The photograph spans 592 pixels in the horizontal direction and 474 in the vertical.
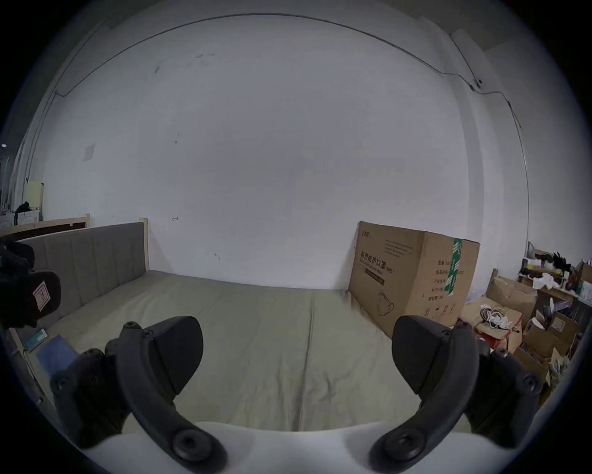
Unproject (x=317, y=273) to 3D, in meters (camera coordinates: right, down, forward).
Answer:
(0.145, 0.242, 1.161)

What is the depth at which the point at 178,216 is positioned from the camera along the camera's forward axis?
1006 mm

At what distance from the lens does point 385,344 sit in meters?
0.587

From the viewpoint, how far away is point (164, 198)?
97.4cm

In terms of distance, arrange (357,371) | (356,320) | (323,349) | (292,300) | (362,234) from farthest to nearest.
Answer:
(362,234), (292,300), (356,320), (323,349), (357,371)

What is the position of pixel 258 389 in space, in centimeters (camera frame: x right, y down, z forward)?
(-10.3, 42.3, 36.0)

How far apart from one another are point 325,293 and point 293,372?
693 mm

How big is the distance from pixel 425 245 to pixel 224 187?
1.112 meters

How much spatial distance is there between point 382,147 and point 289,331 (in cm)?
129.7

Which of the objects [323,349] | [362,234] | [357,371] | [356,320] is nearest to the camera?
[357,371]

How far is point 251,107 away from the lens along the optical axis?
37.68 inches

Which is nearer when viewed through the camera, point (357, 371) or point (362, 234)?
point (357, 371)

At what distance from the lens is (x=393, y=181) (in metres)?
1.096

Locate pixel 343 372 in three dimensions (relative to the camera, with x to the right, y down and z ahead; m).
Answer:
(0.157, 0.442, 0.447)

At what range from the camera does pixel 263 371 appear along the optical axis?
43.5 centimetres

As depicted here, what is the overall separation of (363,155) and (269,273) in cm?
103.3

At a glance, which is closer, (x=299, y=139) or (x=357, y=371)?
(x=357, y=371)

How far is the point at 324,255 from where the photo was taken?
1.151 meters

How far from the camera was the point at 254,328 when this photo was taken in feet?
2.152

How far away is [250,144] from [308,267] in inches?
34.99

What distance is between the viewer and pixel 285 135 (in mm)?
1012

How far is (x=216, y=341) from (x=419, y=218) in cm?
148.9

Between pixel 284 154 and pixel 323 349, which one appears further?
pixel 284 154
